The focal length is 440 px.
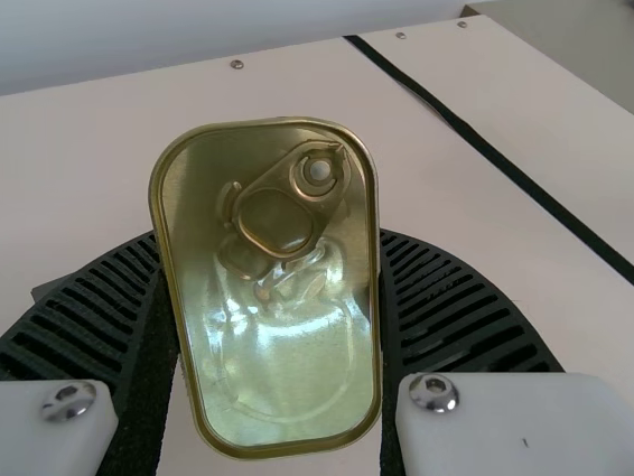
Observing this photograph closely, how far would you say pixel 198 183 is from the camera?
0.337 feet

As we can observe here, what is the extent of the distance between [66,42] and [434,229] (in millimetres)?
381

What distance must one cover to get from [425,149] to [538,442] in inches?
16.12

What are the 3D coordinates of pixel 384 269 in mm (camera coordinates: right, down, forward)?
(17, 8, 111)

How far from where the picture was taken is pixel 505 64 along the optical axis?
23.94 inches

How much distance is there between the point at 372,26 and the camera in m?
0.630

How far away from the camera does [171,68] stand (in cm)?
43.4

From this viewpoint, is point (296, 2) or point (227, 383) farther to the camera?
point (296, 2)

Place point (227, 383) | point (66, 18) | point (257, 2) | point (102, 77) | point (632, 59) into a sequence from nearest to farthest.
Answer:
1. point (227, 383)
2. point (66, 18)
3. point (102, 77)
4. point (257, 2)
5. point (632, 59)

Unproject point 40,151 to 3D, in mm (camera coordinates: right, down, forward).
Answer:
(-216, -67, 334)

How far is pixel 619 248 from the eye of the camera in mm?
420

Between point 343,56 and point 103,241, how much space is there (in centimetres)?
36.1

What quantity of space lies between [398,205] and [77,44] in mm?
340

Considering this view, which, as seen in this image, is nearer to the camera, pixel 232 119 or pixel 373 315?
pixel 373 315

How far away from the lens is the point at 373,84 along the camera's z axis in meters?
0.498

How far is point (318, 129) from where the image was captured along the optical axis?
0.103 metres

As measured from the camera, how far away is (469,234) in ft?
1.263

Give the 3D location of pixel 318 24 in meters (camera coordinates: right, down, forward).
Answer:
(0.002, -0.282, 0.565)

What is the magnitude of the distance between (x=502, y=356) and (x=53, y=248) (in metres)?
0.295

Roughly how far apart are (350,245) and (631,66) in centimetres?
84.6

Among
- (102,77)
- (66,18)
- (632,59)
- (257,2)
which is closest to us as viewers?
(66,18)

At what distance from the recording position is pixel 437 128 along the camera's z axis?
0.473m

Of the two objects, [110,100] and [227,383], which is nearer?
[227,383]
